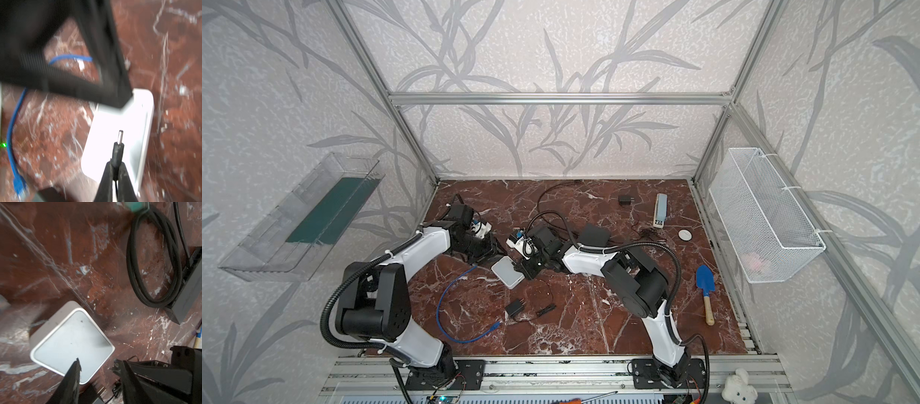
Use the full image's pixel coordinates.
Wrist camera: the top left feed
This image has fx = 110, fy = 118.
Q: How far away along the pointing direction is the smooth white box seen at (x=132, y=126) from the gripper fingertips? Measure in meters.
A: 0.041 metres.
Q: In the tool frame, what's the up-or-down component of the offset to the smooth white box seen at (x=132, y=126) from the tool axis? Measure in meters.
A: 0.007 metres up.
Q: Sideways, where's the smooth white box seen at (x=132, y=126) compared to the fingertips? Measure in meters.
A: 0.023 metres to the right.
